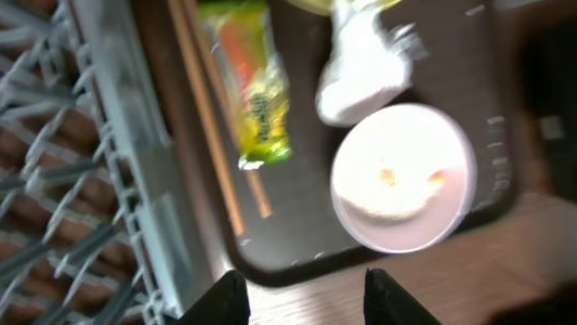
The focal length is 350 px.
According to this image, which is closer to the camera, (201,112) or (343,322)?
(201,112)

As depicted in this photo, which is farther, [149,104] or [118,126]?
[149,104]

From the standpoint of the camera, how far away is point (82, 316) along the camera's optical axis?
292 mm

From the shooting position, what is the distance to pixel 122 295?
29.5cm

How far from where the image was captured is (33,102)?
26.8 cm

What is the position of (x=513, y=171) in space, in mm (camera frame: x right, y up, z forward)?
(224, -9, 340)

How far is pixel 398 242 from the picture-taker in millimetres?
298

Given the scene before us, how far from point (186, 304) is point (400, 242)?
0.838ft

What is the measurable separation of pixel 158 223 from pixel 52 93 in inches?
5.71

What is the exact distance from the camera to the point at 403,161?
1.021 feet

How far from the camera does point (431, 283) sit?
1.112 feet

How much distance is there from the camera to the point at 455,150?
0.295m

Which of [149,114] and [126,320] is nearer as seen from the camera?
[149,114]

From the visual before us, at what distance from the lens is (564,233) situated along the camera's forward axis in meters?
0.353

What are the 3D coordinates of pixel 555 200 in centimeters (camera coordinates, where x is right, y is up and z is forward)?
(27.6, -4.0, 34.9)

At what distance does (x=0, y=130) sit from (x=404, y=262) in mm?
360

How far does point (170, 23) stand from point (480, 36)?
11.00 inches

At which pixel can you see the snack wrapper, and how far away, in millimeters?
(247, 81), 298 millimeters
